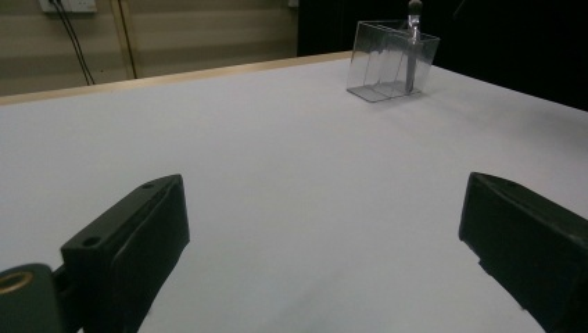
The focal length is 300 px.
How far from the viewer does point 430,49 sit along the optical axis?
447 mm

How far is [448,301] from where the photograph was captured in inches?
7.27

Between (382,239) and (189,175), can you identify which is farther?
(189,175)

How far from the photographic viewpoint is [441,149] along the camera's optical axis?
346 mm

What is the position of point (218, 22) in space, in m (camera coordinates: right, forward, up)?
(-0.379, 1.518, 0.727)

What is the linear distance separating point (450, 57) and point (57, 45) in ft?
4.624

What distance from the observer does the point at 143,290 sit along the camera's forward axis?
67 mm

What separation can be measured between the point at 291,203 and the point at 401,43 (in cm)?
29.1

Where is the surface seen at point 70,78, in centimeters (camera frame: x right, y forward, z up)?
(-91.2, 121.7, 35.9)

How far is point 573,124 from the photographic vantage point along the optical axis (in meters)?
0.438

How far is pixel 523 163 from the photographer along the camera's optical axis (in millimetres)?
335

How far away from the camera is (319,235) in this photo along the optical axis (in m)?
0.221

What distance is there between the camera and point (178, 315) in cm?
16.3

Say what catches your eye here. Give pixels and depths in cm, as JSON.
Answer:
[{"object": "box", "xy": [388, 58], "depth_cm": 40.7}, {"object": "upright stick", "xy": [412, 42], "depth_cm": 41.4}]

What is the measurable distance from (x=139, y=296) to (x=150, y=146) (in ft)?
0.845

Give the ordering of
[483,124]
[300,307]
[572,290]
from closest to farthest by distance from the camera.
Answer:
[572,290]
[300,307]
[483,124]

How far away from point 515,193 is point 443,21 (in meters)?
1.044

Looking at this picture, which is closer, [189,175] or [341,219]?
[341,219]
